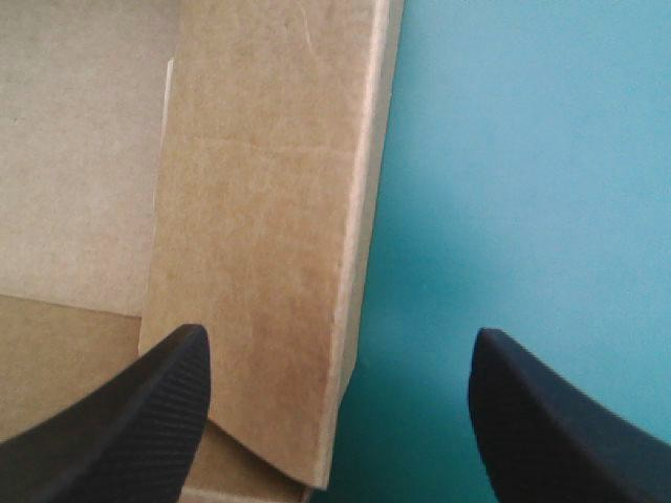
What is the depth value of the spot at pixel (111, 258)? The depth is 0.25 m.
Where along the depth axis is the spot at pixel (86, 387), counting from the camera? Approximately 0.18 m.
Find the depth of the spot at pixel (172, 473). 0.10 m or so.
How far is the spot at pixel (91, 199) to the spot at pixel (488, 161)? About 0.19 m, straight-line.
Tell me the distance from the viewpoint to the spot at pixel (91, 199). The spot at pixel (91, 199) sits about 0.25 m away.
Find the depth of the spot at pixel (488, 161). 0.23 m or so.
